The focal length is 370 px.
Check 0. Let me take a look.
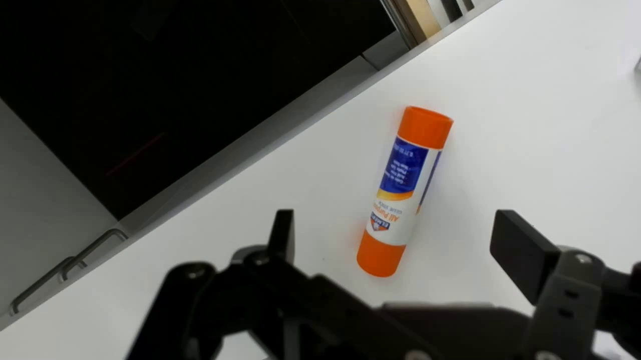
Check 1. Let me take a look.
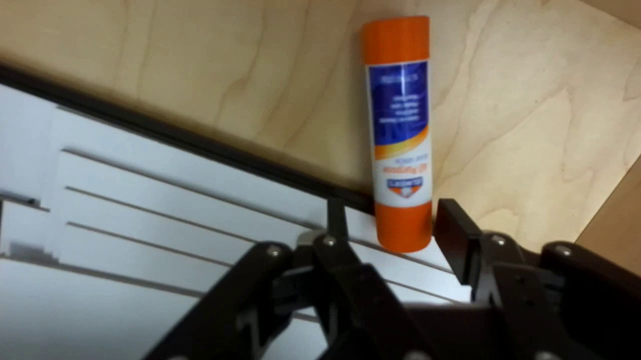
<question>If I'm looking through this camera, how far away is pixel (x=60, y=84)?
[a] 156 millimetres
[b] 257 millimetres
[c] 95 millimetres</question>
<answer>a</answer>
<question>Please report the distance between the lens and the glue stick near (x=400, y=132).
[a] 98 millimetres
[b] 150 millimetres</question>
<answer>b</answer>
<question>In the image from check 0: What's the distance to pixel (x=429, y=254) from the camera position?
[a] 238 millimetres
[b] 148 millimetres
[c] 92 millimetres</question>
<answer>a</answer>
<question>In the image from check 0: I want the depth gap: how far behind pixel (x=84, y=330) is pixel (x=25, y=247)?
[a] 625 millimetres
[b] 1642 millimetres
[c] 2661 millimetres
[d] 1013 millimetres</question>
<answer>a</answer>
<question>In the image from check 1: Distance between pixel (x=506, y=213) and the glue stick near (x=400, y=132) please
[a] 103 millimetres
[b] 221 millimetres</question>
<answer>a</answer>
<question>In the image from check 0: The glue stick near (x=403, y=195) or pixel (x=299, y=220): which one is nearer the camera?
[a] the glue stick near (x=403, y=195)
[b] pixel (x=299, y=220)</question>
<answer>a</answer>
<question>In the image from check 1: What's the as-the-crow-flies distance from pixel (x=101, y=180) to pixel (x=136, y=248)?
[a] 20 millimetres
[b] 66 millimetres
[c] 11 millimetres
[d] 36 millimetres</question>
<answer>d</answer>
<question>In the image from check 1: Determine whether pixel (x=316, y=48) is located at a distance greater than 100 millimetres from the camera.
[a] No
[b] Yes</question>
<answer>b</answer>
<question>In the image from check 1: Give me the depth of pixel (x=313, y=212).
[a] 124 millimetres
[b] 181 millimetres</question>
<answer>b</answer>
